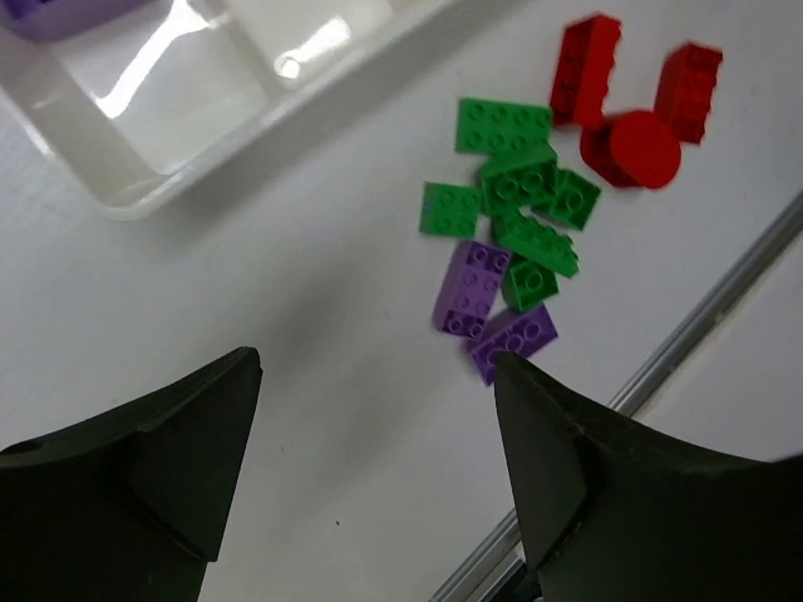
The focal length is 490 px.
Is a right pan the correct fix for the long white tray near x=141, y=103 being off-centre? no
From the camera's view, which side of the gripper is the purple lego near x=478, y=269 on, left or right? right
